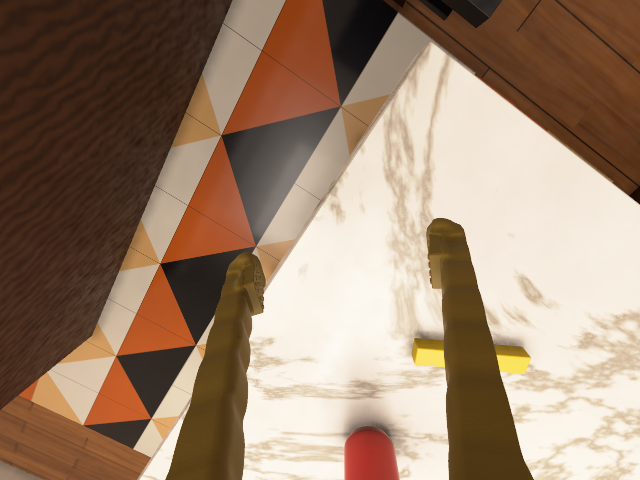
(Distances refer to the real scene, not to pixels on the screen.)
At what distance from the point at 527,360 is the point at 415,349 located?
116 mm

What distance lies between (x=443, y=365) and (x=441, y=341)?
0.025m

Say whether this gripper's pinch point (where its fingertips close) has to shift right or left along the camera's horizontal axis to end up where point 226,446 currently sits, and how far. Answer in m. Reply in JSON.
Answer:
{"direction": "left", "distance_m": 0.034}

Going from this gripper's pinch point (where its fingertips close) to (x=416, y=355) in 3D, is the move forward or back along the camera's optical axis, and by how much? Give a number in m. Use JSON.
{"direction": "forward", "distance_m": 0.145}

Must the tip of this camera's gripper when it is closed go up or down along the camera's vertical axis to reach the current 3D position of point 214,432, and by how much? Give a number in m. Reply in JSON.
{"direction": "down", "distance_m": 0.036}

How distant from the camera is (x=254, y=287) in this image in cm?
14.1

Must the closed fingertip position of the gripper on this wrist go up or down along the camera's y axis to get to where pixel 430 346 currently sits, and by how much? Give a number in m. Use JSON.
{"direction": "down", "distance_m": 0.108}

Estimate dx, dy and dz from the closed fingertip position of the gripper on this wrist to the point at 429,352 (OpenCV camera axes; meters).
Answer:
(0.106, 0.114, 0.141)

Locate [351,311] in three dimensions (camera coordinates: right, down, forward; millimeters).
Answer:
(35, 80, 324)

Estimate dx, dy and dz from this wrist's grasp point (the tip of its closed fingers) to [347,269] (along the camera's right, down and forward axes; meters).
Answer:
(0.016, 0.023, 0.134)

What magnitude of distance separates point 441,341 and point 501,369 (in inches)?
2.66

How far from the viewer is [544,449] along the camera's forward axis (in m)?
0.375

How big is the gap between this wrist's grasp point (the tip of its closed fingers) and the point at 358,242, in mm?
125

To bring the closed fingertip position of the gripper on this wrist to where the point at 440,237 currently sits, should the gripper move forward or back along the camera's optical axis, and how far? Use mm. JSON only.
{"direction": "back", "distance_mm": 30}

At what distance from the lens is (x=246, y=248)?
125.0 cm

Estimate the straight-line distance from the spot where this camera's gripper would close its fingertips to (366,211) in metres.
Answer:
0.121

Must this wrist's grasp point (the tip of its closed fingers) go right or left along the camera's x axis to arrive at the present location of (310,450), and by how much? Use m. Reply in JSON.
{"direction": "left", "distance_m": 0.026}

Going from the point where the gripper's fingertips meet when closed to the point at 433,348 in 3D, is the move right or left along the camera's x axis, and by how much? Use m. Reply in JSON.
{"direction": "right", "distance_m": 0.110}

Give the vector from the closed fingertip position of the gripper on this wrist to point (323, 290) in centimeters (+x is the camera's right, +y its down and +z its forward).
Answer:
(-0.9, 4.7, 14.5)

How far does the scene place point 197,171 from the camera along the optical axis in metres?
1.148
